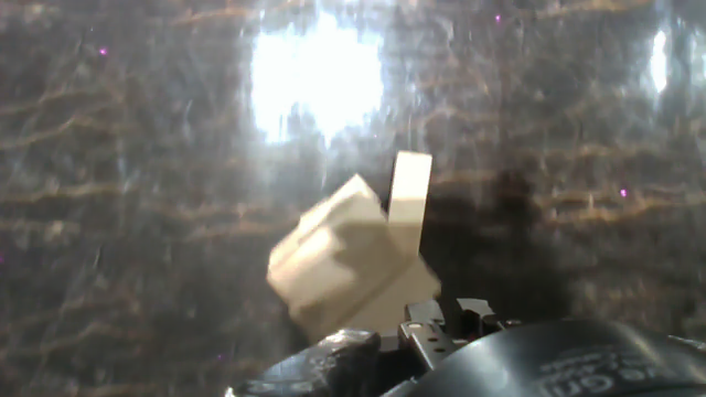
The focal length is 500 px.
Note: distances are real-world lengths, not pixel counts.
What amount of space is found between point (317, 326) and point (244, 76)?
18.1 cm

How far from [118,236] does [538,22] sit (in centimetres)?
33.7

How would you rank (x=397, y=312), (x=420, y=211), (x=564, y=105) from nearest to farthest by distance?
(x=397, y=312) → (x=420, y=211) → (x=564, y=105)

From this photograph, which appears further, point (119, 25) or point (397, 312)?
point (119, 25)

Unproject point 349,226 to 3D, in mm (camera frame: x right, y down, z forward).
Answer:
(-7, 15, 302)

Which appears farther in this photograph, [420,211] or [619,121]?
[619,121]

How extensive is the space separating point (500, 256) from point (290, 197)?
0.531 ft

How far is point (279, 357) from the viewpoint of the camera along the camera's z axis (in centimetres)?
37.5

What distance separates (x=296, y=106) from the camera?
0.36 m

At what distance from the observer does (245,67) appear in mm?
351

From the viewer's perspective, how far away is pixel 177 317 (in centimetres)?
36.8

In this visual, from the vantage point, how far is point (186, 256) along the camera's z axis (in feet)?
1.19

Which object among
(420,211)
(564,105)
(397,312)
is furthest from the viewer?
(564,105)

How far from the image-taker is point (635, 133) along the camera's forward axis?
0.37 m

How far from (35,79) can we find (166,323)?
0.19 m

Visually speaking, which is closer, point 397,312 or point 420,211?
point 397,312

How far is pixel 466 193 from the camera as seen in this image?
368 millimetres

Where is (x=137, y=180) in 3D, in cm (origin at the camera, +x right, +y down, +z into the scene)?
(-15.8, -1.5, 35.6)

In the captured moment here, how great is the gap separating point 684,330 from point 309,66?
0.35 metres

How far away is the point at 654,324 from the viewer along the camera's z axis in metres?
0.39

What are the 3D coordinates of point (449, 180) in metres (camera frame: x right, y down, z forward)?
(0.065, -0.016, 0.366)

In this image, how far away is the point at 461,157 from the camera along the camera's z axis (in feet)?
1.20

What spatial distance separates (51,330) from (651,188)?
1.489ft
